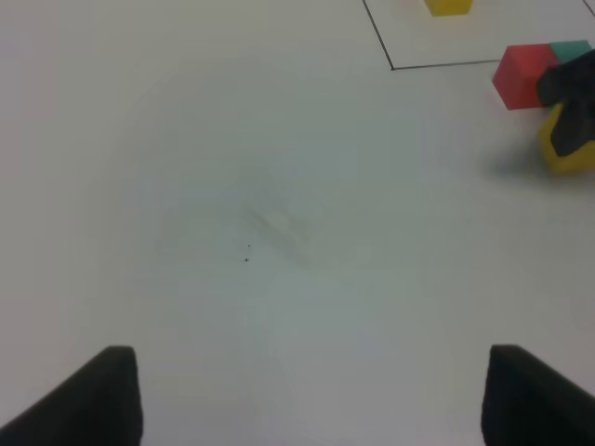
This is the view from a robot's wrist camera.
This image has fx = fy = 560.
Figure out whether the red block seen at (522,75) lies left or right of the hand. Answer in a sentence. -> Horizontally, the red block seen at (522,75) is offset from the gripper to the right.
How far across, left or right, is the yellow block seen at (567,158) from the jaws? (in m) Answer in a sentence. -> The left-right offset of the yellow block seen at (567,158) with respect to the end effector is 0.211 meters to the right.
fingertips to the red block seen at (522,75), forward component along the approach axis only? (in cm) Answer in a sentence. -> The fingertips would draw level with the red block seen at (522,75) after a forward move of 38.6 centimeters.
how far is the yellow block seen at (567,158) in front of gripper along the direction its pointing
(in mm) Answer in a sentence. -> The gripper's remaining advance to be level with the yellow block seen at (567,158) is 338 millimeters.
